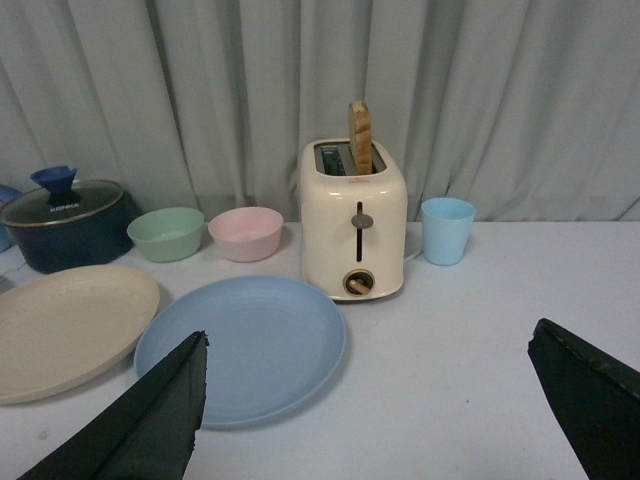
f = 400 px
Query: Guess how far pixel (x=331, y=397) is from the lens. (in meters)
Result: It's 0.396 m away.
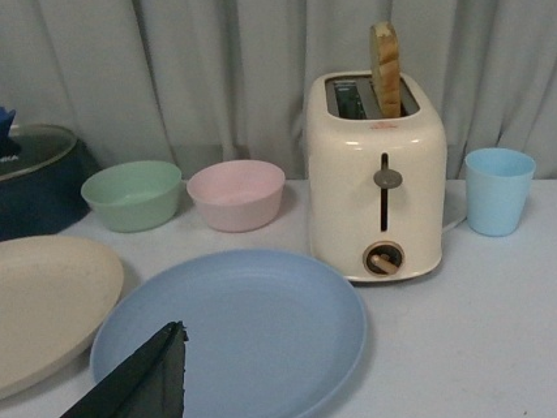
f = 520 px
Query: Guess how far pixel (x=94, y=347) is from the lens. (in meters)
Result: It's 0.433 m away.
